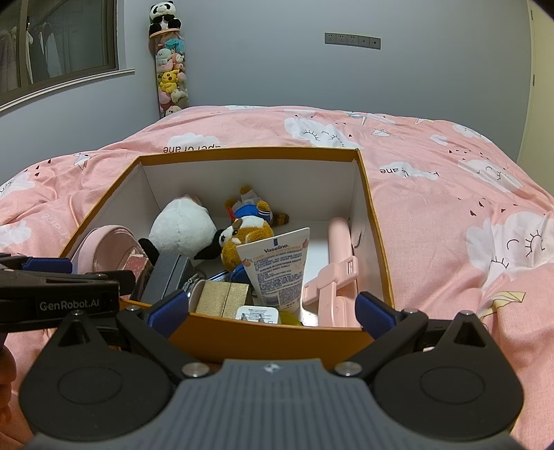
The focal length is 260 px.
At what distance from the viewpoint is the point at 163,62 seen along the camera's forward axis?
1590 millimetres

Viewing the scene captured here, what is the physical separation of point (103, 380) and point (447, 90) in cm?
225.7

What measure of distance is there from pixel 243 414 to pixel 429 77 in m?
2.18

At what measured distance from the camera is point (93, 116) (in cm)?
121.0

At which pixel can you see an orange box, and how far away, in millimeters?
(249, 152), 290 millimeters

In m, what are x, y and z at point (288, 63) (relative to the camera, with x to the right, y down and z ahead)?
(0.069, -1.286, 1.630)

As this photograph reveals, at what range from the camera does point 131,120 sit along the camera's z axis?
1.57 metres

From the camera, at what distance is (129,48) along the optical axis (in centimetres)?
132.1

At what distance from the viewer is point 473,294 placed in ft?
0.68

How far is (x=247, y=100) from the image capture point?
1.84 meters

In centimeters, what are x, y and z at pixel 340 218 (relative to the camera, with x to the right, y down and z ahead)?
(7.7, -2.1, 31.7)

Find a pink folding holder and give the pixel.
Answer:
(338, 270)

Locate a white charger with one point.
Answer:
(258, 315)

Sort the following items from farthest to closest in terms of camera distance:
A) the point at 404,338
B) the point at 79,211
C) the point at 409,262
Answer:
the point at 79,211
the point at 409,262
the point at 404,338

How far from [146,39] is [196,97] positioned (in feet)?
2.35

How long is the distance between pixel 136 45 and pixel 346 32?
63.14 inches

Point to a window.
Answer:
(69, 42)

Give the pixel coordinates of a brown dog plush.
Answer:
(249, 235)

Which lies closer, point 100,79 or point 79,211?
point 79,211

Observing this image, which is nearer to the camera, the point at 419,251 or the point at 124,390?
the point at 124,390

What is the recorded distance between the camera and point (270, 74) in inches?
66.93

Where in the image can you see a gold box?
[222,298]

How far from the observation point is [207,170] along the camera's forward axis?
1.009 feet
